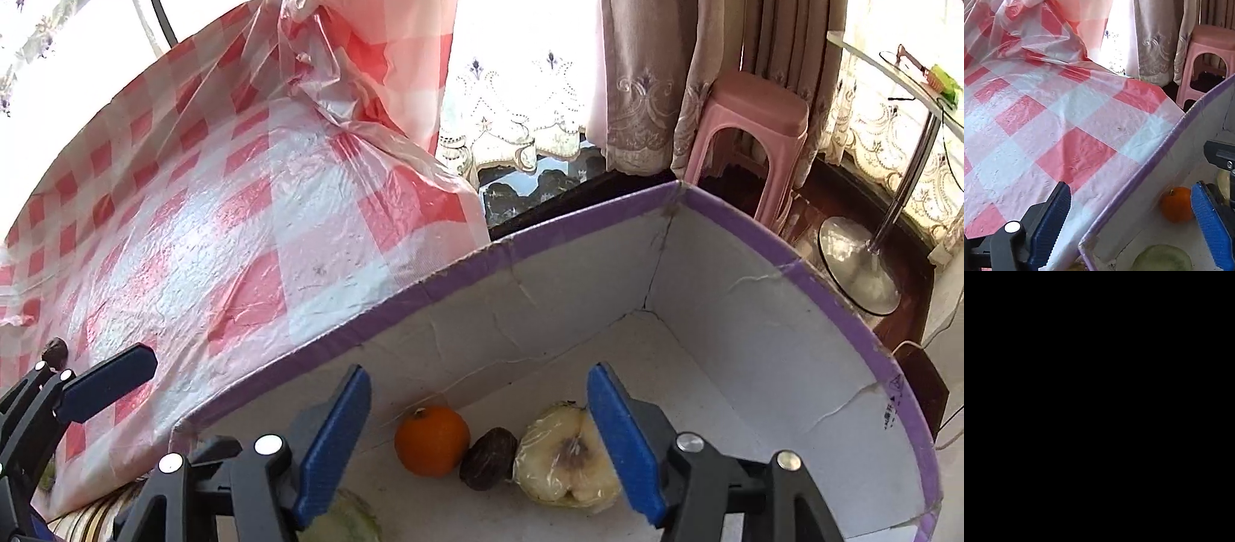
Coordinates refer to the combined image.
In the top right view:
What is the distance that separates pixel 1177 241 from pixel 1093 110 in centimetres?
18.0

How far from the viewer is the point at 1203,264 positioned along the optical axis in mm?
188

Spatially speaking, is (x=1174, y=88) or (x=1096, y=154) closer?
(x=1096, y=154)

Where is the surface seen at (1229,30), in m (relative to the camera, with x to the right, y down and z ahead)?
(0.710, -0.598, 0.920)

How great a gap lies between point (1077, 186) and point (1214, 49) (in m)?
1.010

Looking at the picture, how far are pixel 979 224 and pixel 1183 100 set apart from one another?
47.48 inches

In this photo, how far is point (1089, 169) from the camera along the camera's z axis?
180 mm

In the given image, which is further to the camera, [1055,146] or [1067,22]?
[1067,22]

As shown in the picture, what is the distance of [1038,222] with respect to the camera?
82 mm

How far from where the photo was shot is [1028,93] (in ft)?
0.918

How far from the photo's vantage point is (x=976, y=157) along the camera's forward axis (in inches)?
8.35

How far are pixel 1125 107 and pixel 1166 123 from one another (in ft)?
0.162

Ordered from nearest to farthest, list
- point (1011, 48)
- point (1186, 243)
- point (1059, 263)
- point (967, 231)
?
1. point (1059, 263)
2. point (967, 231)
3. point (1186, 243)
4. point (1011, 48)

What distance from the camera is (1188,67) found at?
3.361 ft

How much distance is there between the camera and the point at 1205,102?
8.48 inches

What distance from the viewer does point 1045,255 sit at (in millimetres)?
77

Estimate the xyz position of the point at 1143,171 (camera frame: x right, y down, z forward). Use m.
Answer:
(0.035, 0.029, 0.166)
